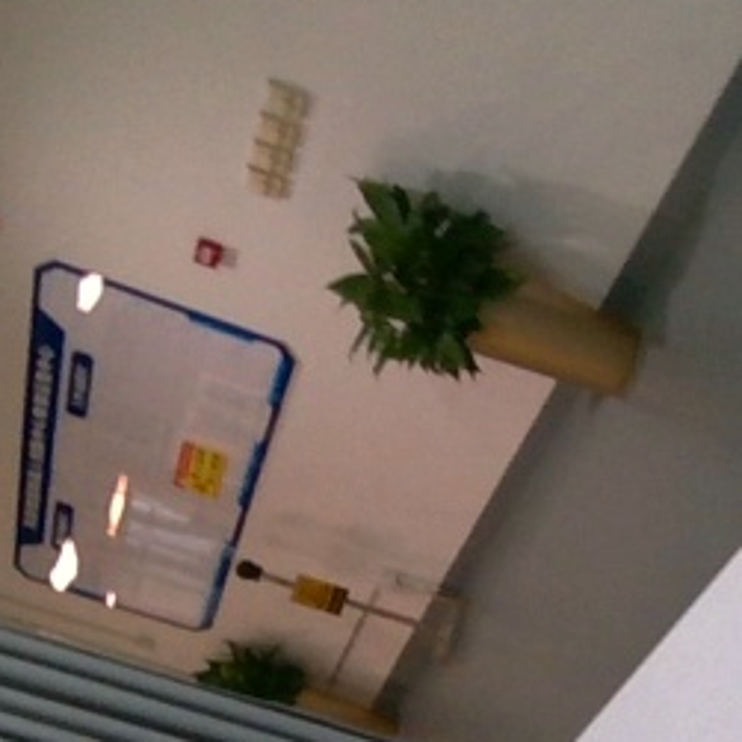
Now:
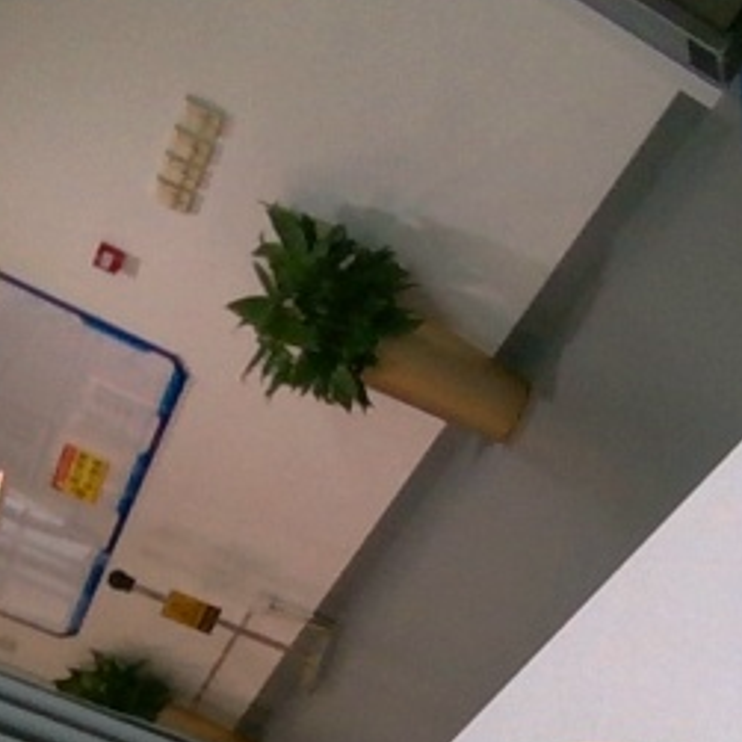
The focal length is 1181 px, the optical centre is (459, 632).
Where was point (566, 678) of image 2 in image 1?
[724, 632]
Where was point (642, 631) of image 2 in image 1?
out of view
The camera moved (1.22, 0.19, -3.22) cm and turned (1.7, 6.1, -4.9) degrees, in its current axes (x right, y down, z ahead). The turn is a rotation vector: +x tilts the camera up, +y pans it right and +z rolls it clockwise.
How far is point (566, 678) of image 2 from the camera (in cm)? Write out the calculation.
In image 1: (724, 632)
Lens distortion: small
Corrected for the turn = (724, 632) rotated by (-1.7, -6.1, 4.9) degrees = (592, 684)
Disparity in x = 592 - 566 = 26 px
Pixels from centre = 592 - 459 = 133 px
Depth = (focal length * move right - pixels from centre * move ahead) / disparity = (1181 * 1.22 - 133 * (-3.22)) / 26 = (1440.82 - (-428.26)) / 26 = 1869.08 / 26 = 71.9 cm
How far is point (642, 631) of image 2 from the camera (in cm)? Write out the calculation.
In image 1: out of view, so can't triangulate
Depth: about 64.2 cm
